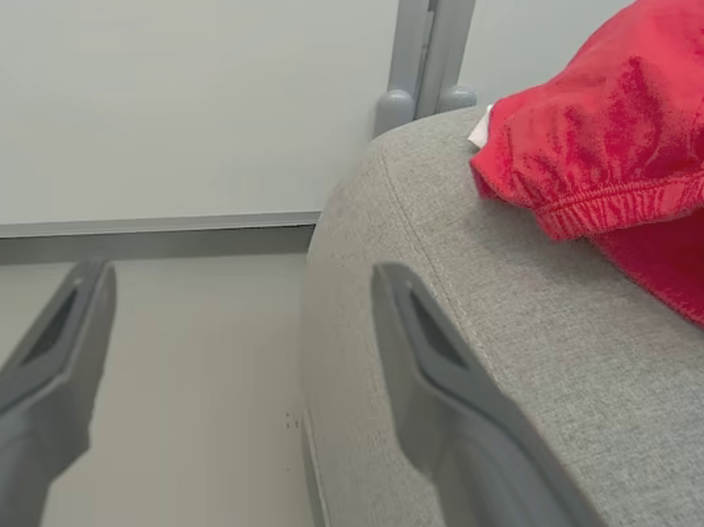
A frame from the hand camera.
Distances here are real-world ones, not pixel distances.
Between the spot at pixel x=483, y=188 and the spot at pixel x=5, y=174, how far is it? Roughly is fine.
57 cm.
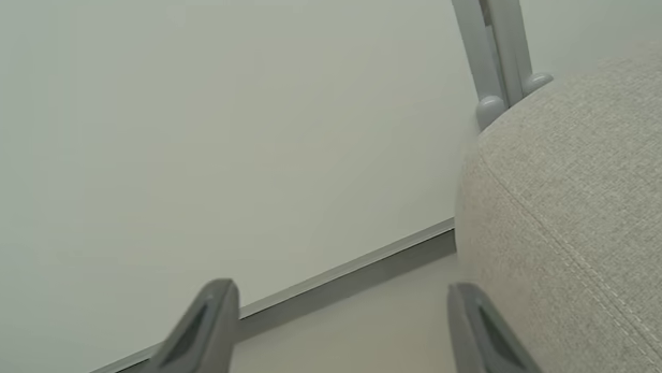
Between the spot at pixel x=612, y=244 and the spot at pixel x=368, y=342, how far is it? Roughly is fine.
53 cm.
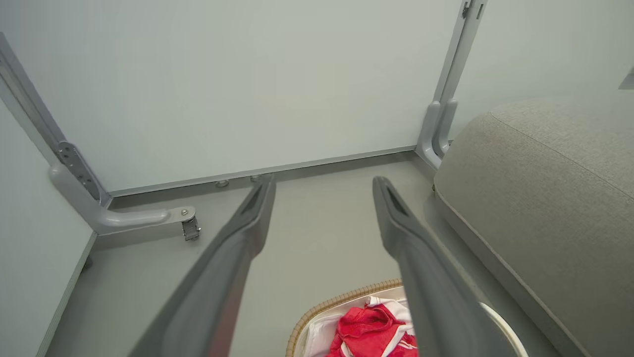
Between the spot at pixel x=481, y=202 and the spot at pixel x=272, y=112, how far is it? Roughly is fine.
51 cm.
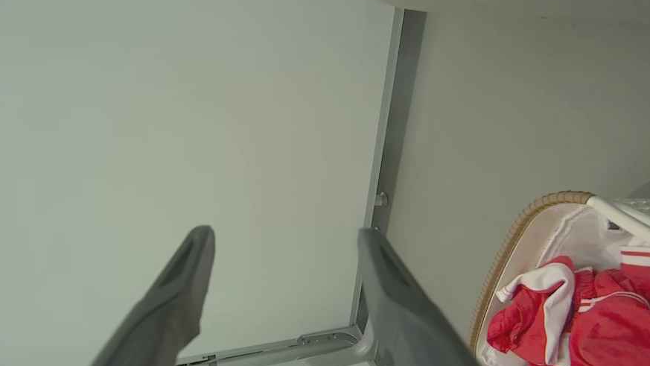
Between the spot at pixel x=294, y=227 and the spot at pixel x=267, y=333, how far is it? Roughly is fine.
34 cm.
